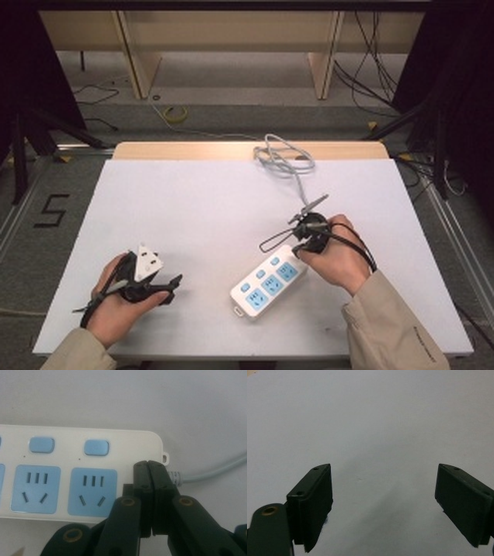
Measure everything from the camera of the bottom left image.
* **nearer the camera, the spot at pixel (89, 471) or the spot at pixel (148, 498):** the spot at pixel (148, 498)
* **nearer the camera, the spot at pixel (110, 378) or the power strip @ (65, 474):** the power strip @ (65, 474)
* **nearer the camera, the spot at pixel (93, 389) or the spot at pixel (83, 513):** the spot at pixel (83, 513)
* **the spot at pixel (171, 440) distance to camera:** 16 cm
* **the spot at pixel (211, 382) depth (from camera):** 16 cm
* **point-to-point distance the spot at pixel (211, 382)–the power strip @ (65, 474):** 16 cm
